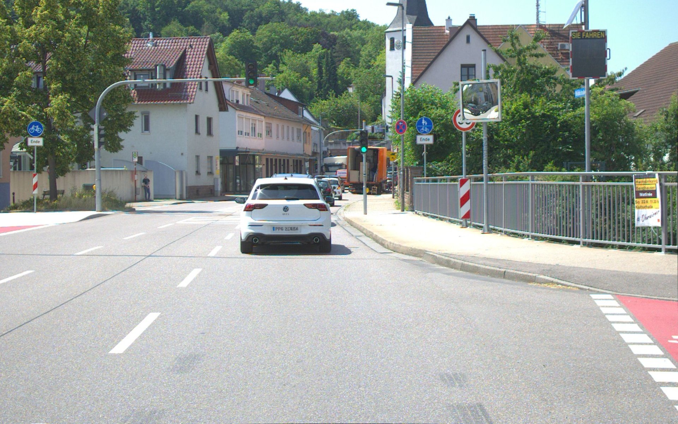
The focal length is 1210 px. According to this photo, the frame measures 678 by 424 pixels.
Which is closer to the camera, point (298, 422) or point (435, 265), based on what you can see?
point (298, 422)

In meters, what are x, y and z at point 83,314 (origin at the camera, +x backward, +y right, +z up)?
(-13.37, -2.80, -1.17)

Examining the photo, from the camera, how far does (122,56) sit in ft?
172

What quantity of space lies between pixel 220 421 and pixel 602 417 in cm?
249

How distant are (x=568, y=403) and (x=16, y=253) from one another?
16.4 m

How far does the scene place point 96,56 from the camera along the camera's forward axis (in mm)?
50038

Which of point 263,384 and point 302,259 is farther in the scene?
point 302,259

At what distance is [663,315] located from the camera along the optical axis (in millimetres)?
13116

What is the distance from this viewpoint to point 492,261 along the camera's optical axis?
18.7 meters

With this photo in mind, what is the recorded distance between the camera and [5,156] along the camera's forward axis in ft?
196

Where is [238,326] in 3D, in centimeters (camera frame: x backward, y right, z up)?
(-1228, -100, -119)

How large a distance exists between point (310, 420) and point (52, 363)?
3.08 meters

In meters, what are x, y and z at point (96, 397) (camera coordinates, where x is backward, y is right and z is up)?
(-8.42, -1.67, -1.31)

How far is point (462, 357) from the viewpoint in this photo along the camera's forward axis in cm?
1025

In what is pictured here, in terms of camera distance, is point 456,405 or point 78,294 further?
point 78,294

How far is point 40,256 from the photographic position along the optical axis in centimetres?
2203

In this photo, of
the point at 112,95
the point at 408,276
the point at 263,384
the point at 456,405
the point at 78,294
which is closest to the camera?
the point at 456,405

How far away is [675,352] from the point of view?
421 inches

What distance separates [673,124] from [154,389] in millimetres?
42903

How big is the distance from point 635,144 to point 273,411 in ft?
131

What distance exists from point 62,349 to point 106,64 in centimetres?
4228

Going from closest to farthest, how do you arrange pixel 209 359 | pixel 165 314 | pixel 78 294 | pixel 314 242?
pixel 209 359
pixel 165 314
pixel 78 294
pixel 314 242

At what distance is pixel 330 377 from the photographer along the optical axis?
9.36m
